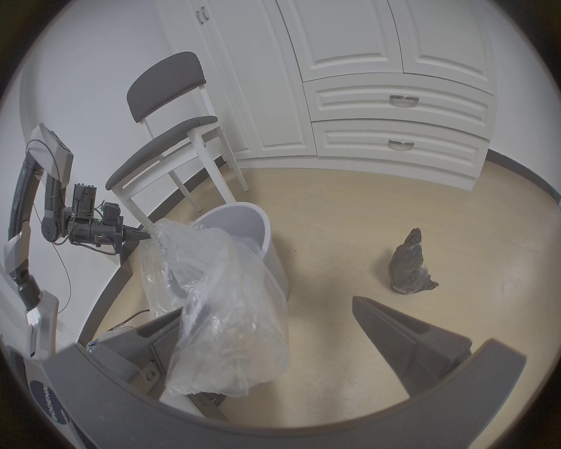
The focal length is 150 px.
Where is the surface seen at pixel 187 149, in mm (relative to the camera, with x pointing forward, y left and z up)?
(337, 247, 198)

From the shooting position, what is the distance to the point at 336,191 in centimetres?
64.1

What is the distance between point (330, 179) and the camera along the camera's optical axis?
71.4 centimetres

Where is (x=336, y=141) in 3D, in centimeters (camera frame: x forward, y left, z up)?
(63.9, -26.1, 39.4)

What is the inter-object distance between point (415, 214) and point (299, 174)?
59.5 centimetres

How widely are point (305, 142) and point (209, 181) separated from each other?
0.871 m

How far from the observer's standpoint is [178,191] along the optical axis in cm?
108.4

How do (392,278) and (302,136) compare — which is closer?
(392,278)

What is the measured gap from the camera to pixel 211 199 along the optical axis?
3.062 ft

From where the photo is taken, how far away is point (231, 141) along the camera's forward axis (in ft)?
3.139

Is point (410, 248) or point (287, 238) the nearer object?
point (410, 248)

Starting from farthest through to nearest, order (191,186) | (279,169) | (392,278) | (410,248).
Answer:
(191,186) → (279,169) → (392,278) → (410,248)

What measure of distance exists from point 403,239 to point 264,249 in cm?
44.2

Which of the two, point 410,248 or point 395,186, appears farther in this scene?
point 395,186

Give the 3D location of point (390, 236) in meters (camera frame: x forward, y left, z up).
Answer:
(0.415, -0.346, -0.038)

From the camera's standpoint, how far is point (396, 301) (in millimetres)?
292

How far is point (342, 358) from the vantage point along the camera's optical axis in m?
0.251

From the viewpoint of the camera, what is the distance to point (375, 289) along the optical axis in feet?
1.093

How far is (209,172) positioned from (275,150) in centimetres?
57.8

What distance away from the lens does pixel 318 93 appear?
1.635 ft

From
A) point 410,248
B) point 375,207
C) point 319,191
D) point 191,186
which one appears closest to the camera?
point 410,248

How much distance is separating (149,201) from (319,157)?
1.225 metres

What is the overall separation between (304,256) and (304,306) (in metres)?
0.154
